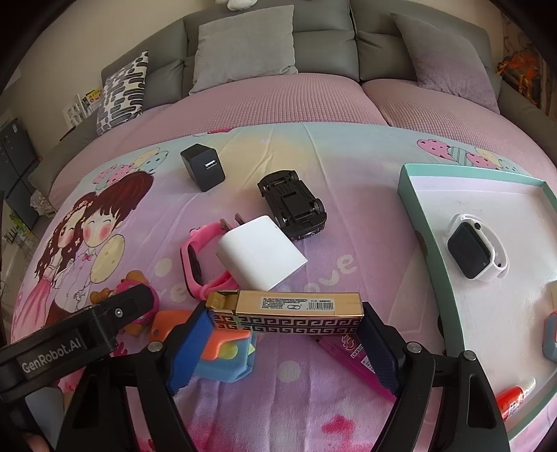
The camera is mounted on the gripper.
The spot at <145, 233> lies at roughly 194 millimeters from the camera.
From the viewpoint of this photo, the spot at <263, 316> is 100 millimeters away.
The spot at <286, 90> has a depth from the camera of 421 millimeters.
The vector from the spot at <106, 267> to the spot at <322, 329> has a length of 231 millimeters.
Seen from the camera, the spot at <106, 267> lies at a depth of 179 millimeters.
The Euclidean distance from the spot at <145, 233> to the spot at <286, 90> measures 458 millimeters.
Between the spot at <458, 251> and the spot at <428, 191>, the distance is 76 millimeters.
